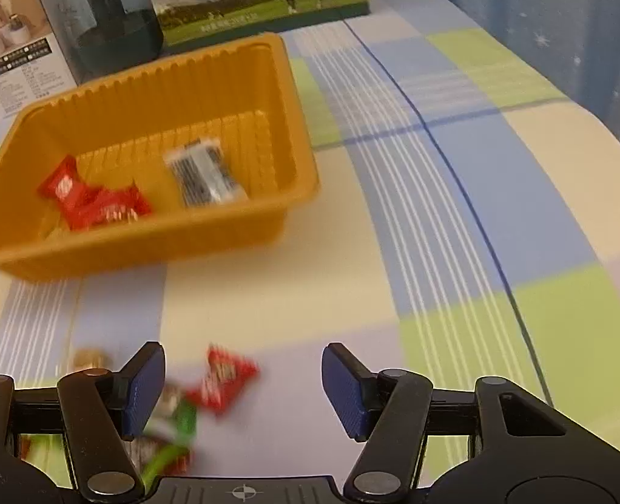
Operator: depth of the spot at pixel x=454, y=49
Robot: 46.0 cm
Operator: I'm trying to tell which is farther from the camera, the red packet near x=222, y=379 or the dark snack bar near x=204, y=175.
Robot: the dark snack bar
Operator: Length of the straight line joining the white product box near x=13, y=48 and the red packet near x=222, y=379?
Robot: 55.1 cm
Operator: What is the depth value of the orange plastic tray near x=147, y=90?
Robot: 38.7 cm
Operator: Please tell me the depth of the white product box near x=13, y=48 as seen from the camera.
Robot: 47.7 cm
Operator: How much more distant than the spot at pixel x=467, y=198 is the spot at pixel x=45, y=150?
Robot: 7.3 cm
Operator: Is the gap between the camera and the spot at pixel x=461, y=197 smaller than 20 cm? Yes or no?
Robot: no
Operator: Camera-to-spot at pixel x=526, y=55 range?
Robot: 74.6 cm
